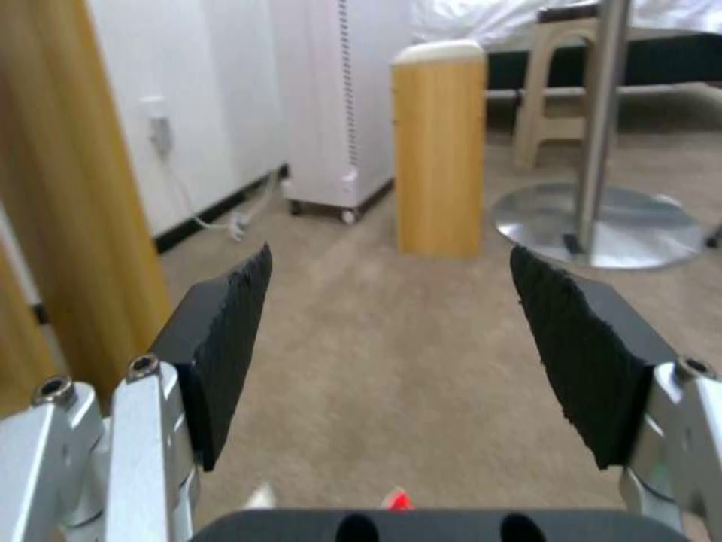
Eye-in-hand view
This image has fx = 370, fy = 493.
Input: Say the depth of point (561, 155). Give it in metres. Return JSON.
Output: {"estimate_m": 1.677}
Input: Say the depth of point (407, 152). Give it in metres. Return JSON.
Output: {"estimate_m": 0.976}
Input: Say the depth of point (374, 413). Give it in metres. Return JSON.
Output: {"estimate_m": 0.647}
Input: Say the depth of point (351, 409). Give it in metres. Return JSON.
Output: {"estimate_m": 0.658}
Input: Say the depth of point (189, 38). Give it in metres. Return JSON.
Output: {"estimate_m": 1.275}
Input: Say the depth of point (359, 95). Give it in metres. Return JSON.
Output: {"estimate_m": 1.182}
